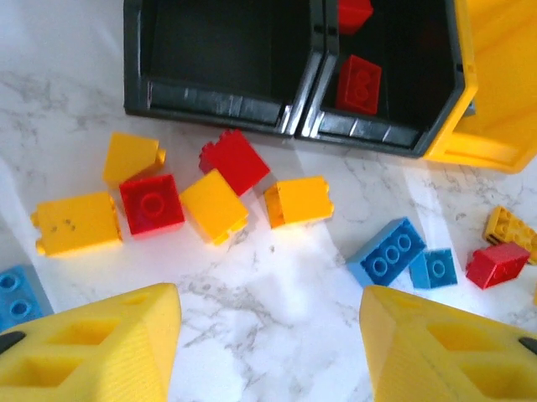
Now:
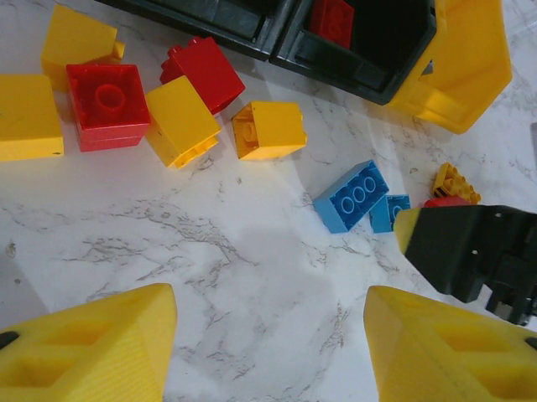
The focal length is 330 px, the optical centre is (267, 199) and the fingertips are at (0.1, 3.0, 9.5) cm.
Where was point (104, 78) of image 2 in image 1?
[148, 189]
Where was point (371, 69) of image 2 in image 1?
[399, 131]
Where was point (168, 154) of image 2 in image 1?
[205, 237]
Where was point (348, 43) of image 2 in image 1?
[376, 103]
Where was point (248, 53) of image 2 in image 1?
[274, 135]
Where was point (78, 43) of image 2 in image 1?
[129, 160]
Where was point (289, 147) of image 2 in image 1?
[315, 218]
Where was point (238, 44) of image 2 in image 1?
[263, 131]
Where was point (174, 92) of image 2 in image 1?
[206, 185]
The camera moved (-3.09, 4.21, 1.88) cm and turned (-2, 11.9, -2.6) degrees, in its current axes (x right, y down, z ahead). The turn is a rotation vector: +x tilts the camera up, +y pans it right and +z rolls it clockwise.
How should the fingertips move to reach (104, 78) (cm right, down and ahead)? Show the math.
Match in image 1: (148, 189)
Lens distortion: small
With the camera's turn undone = (148, 189) rotated by (2, -11.9, 2.6) degrees = (64, 168)
Shift in y = 168 − 78 = 90 px
Pixels from centre = 168 − 199 = -31 px
Depth = (focal length × move down − pixels from centre × move ahead) / shift = (330 × 4.21 − (-31) × 1.88) / 90 = (1389.3 − (-58.28)) / 90 = 1447.58 / 90 = 16.1 cm
Right of the camera = (x − centre x) × depth / focal length = (104 − 267) × 16.1 / 330 = -8.0 cm
Down from the camera = (y − centre y) × depth / focal length = (78 − 199) × 16.1 / 330 = -5.9 cm
Offset = (right, down, depth) − fingertips = (-8.0, -5.9, 16.1) − (0.1, 3.0, 9.5) = (-8.1, -8.9, 6.6) cm
Between the fingers? no
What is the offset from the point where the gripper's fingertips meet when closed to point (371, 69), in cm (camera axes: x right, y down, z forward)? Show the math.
Match in image 1: (399, 131)
Lens distortion: small
With the camera's turn undone = (399, 131) rotated by (2, -11.9, 2.6) degrees = (328, 127)
Shift in y = 127 − 69 = 58 px
Pixels from centre = 127 − 199 = -72 px
Depth = (focal length × move down − pixels from centre × move ahead) / shift = (330 × 4.21 − (-72) × 1.88) / 58 = (1389.3 − (-135.36)) / 58 = 1524.66 / 58 = 26.3 cm
Right of the camera = (x − centre x) × depth / focal length = (371 − 267) × 26.3 / 330 = 8.3 cm
Down from the camera = (y − centre y) × depth / focal length = (69 − 199) × 26.3 / 330 = -10.4 cm
Offset = (right, down, depth) − fingertips = (8.3, -10.4, 26.3) − (0.1, 3.0, 9.5) = (8.2, -13.4, 16.8) cm
Between the fingers? no
